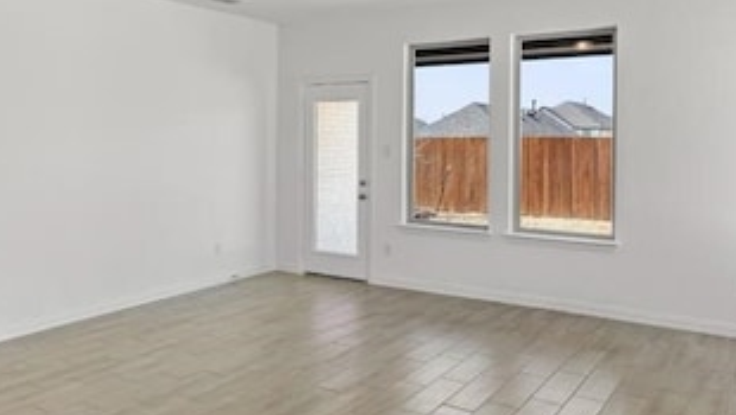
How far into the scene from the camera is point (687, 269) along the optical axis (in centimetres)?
543

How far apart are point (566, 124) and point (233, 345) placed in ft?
10.3

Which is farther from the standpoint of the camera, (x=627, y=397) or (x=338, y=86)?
(x=338, y=86)

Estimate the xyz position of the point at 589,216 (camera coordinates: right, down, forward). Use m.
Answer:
(1.75, 0.06, 5.91)

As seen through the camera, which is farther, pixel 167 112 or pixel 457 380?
pixel 167 112

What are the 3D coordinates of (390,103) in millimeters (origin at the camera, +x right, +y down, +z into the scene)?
(197, -969, 6689)

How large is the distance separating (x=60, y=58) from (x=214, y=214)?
210 centimetres

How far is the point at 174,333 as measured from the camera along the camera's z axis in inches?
201

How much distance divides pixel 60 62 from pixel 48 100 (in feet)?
0.98

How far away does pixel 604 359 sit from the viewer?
4.71m

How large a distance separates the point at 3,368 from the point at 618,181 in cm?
443

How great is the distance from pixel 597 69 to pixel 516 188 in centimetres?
115

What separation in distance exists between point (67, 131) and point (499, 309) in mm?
3604

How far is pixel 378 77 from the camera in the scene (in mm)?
6724

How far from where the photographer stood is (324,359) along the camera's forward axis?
15.1ft

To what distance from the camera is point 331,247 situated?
23.6 feet

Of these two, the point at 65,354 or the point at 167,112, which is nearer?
the point at 65,354

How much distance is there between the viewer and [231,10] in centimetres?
648

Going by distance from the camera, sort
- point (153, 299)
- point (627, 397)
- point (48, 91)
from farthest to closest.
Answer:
point (153, 299) > point (48, 91) > point (627, 397)

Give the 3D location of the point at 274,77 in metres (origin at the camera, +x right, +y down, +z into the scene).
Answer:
(-0.96, -1.33, 7.31)

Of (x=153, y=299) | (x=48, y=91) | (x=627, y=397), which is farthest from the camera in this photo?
(x=153, y=299)

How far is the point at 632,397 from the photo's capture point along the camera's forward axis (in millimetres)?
4059

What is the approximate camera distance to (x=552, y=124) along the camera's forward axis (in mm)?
6038
